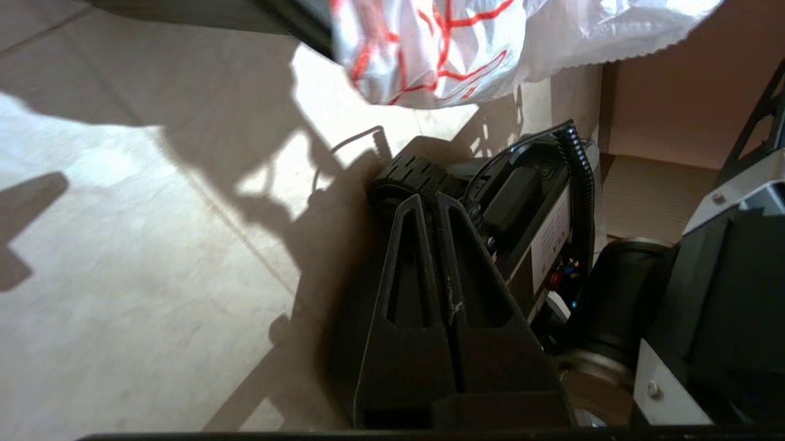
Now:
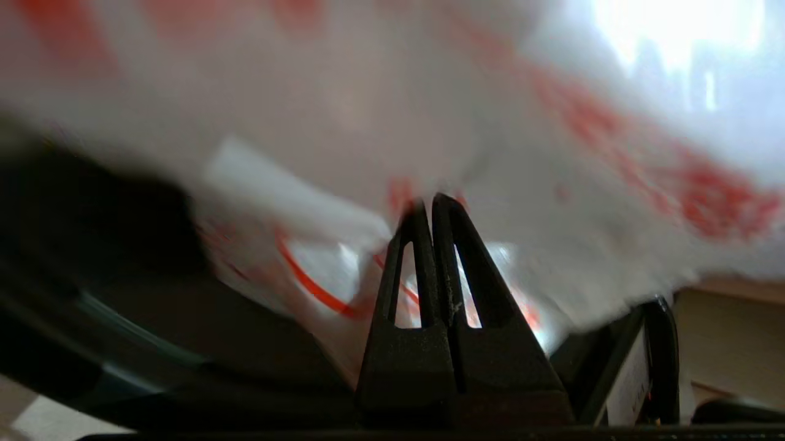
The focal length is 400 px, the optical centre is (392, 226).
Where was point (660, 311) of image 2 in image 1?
[582, 170]
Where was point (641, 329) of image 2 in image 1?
[566, 187]
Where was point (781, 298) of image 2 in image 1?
[696, 163]
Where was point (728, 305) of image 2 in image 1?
[653, 172]
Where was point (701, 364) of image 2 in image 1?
[622, 222]
